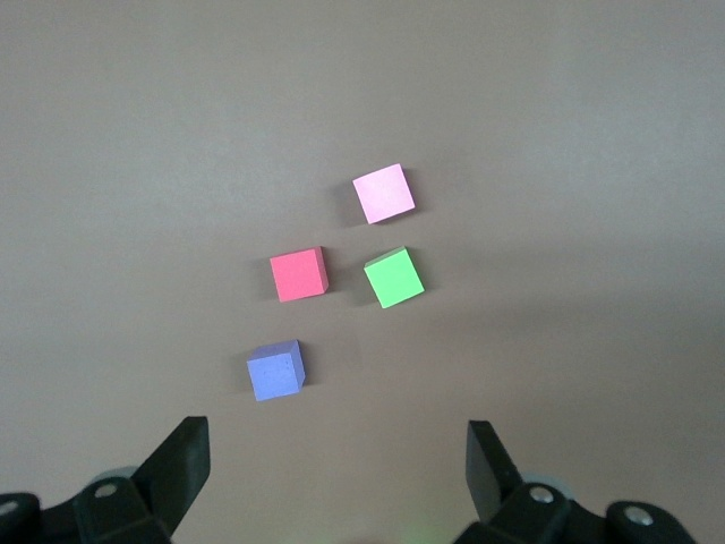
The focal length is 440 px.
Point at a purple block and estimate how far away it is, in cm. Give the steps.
Pixel: (275, 367)
Edge pixels: (250, 375), (303, 365)
Size in pixels = sqrt((303 - 250)^2 + (375 - 365)^2) = 54 px
True size: about 7.3 cm
Distance from the camera = focal length * true size / size in pixels = 440 * 7.3 / 54 = 59.5 cm
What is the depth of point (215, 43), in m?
0.59
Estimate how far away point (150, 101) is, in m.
0.60
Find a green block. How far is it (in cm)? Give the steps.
Pixel: (391, 272)
Edge pixels: (383, 255), (403, 300)
Size in pixels = sqrt((403 - 383)^2 + (300 - 255)^2) = 49 px
True size: about 6.4 cm
Distance from the camera = focal length * true size / size in pixels = 440 * 6.4 / 49 = 57.5 cm
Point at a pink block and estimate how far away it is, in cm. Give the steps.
Pixel: (300, 277)
Edge pixels: (274, 279), (324, 269)
Size in pixels = sqrt((324 - 274)^2 + (279 - 269)^2) = 51 px
True size: about 6.7 cm
Distance from the camera = focal length * true size / size in pixels = 440 * 6.7 / 51 = 57.8 cm
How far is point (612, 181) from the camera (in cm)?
61.3
